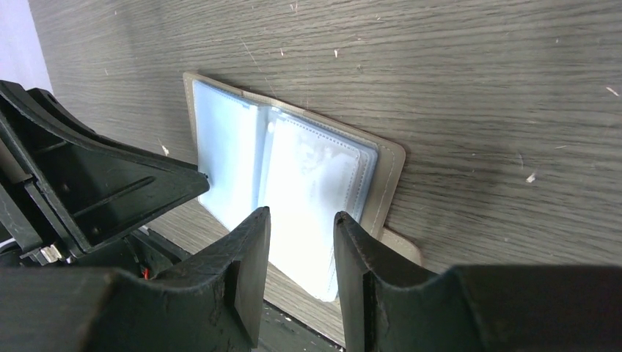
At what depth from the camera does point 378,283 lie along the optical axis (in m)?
0.06

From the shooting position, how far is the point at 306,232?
0.18m

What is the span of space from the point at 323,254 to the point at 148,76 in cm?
21.2

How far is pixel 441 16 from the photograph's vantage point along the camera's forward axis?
0.12 meters

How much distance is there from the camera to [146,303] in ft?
0.13

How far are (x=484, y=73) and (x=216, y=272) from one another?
0.11 metres

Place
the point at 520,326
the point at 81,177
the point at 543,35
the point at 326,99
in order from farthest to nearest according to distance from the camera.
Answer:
the point at 81,177
the point at 326,99
the point at 543,35
the point at 520,326

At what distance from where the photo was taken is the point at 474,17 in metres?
0.11

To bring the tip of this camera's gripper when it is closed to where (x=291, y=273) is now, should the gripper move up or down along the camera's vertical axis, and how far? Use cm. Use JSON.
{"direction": "down", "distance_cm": 4.1}

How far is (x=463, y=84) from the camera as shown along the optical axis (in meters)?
0.12

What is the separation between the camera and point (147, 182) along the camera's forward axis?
0.20m

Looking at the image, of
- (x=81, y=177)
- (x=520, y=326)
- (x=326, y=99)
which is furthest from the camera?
(x=81, y=177)

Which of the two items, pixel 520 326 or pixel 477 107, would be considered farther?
pixel 477 107

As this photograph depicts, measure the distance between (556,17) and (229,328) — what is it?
0.13m

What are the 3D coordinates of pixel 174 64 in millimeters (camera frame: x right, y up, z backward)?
(-99, 86, -235)

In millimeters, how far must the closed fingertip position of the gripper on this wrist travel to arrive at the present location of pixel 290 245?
47

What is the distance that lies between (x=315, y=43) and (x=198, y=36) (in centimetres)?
9.9

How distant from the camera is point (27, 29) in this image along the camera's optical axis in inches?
18.00

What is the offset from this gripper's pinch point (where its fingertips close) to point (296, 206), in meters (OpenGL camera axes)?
(-0.003, 0.003, -0.029)

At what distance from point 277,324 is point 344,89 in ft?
0.59

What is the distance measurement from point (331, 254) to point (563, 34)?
131 millimetres

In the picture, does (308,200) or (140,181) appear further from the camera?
(140,181)

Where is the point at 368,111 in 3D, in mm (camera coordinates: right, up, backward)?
(28, 31, -144)

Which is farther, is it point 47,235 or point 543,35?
point 47,235

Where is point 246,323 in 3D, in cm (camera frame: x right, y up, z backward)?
(-1.7, -4.0, -8.8)

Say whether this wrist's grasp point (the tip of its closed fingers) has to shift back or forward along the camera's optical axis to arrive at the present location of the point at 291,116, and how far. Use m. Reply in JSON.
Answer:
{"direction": "forward", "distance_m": 0.021}

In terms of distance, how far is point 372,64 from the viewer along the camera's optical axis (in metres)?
0.14
